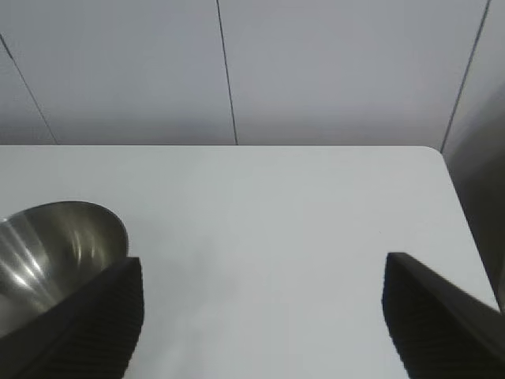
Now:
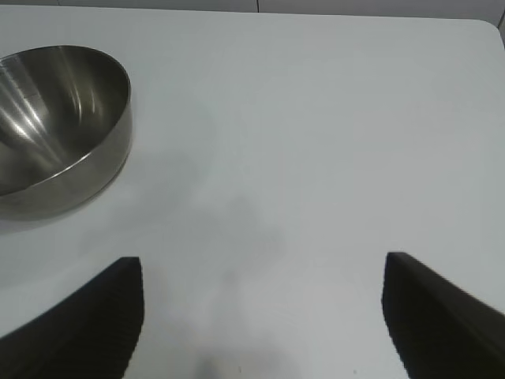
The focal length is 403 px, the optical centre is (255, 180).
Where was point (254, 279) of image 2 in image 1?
out of view
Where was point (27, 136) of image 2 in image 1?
[26, 285]
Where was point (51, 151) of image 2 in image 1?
[50, 299]
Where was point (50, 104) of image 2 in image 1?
[51, 250]
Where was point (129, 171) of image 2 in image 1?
hidden
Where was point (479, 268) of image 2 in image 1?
out of view
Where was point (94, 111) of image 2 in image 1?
[93, 255]
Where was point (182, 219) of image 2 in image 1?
[176, 366]
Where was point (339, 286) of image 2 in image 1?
out of view
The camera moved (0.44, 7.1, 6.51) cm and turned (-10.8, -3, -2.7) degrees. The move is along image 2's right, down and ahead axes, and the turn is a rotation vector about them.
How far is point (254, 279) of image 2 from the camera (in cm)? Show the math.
Same point in image 1: out of view, so can't triangulate
Depth by eye ≈ 36.1 cm
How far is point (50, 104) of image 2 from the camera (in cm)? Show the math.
Same point in image 1: (51, 250)
Lens distortion: small
Without the rotation = (51, 250) rotated by (10.8, 3, 2.7) degrees = (78, 164)
Disparity in y = 164 − 104 = 60 px
Pixels from centre = 164 − 180 = -16 px
Depth = (focal length × move down − pixels from centre × move ahead) / disparity = (403 × 7.1 − (-16) × 6.51) / 60 = (2861.3 − (-104.16)) / 60 = 2965.46 / 60 = 49.4 cm
